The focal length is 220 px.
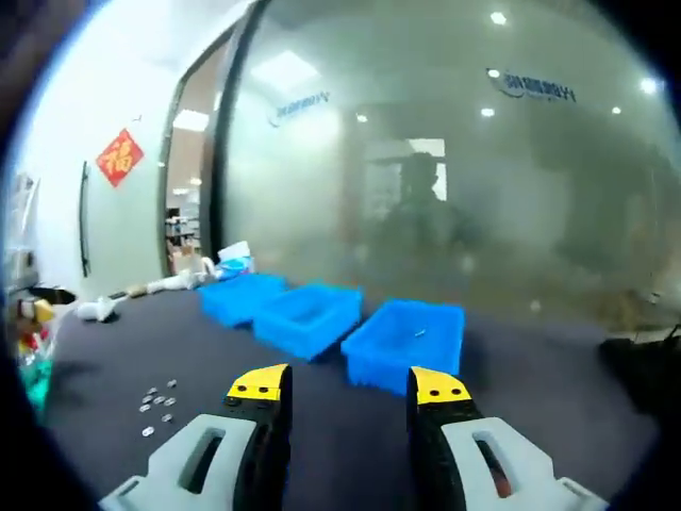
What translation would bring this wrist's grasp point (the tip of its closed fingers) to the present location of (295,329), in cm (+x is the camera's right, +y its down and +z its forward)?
(-8.0, 2.7, 13.8)

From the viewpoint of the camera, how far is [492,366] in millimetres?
232

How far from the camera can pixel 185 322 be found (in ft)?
1.118

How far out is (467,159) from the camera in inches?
15.02

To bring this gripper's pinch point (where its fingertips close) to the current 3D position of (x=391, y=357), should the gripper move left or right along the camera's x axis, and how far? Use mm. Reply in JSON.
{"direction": "right", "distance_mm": 28}

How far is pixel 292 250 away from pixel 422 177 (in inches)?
16.16

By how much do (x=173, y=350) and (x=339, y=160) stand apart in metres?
0.531

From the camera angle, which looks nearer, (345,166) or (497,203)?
(497,203)

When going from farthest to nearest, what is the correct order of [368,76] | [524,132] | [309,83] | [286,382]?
[309,83]
[368,76]
[524,132]
[286,382]

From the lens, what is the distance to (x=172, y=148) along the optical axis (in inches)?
44.73

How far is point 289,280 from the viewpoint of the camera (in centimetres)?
66.6

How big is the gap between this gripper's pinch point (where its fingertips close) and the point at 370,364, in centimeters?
10.1

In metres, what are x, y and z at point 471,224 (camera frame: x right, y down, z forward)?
(0.245, -0.079, 0.406)

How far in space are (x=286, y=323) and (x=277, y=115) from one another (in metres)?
0.650

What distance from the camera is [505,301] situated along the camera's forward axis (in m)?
0.395

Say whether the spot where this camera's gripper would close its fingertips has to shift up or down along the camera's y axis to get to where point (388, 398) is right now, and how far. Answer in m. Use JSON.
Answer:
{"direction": "down", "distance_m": 0.087}

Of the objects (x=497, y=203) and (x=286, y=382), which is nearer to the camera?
(x=286, y=382)

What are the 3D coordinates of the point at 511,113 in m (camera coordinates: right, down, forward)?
(0.338, -0.316, 0.304)

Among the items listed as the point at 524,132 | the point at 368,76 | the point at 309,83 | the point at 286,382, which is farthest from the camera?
the point at 309,83

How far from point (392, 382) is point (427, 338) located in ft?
0.424

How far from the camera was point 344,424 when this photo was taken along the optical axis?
0.170 m

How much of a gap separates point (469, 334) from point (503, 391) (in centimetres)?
14.6

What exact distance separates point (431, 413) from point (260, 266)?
0.748 m

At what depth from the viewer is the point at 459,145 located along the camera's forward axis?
0.382 meters

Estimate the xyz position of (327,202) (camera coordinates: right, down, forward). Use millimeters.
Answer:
(-60, -153, 557)

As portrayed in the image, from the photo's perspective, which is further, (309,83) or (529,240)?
(309,83)

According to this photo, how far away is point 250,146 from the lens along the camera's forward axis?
66.1cm
